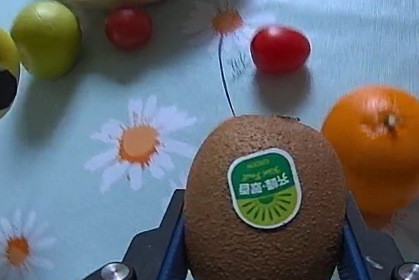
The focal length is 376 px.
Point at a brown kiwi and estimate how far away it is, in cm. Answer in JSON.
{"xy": [265, 221], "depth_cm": 9.1}
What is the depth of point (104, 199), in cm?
19.2
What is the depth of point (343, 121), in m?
0.162
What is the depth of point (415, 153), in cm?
14.8
